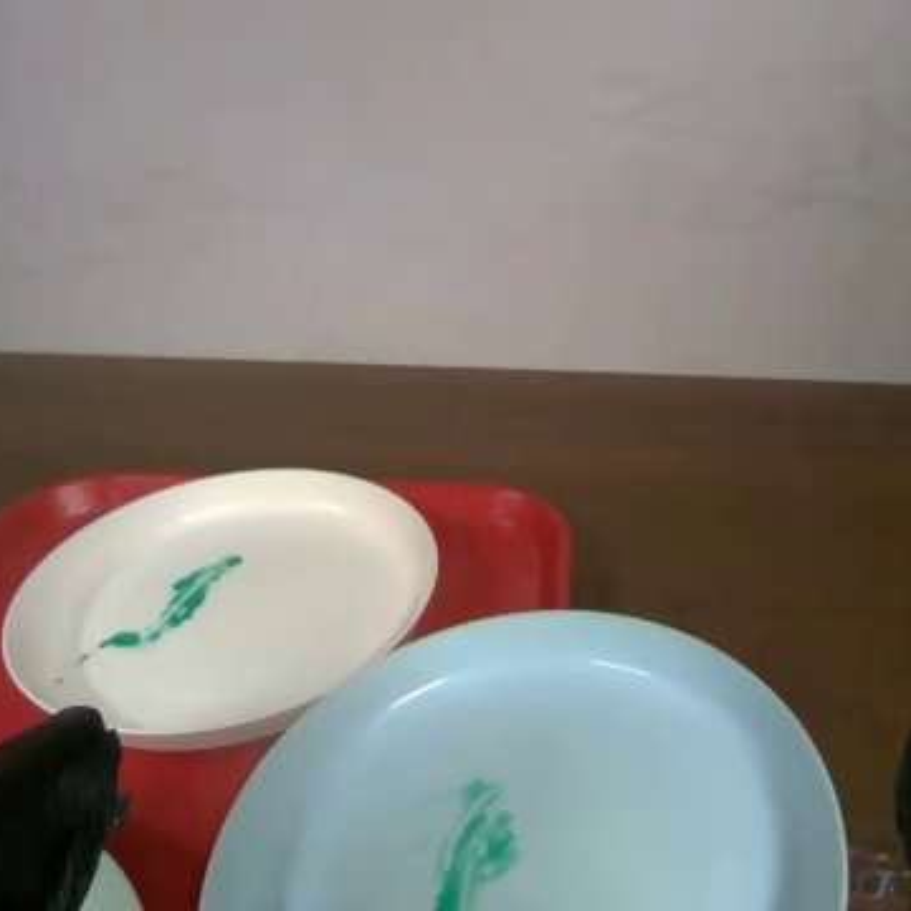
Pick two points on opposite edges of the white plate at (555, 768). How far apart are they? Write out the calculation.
Real size ≈ 17.8 cm
Opposite edges: (264, 761), (818, 761)
Size in the image = 818 - 264 = 554 px
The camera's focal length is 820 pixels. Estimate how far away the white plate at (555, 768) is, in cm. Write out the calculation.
Distance = focal length · real size / size in the image = 820 · 17.8 / 554 = 26.3 cm
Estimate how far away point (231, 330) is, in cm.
65.4
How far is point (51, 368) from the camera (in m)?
0.654
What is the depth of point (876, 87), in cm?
50.7
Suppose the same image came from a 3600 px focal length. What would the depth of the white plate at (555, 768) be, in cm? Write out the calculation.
Distance = focal length · real size / size in the image = 3600 · 17.8 / 554 = 115.7 cm
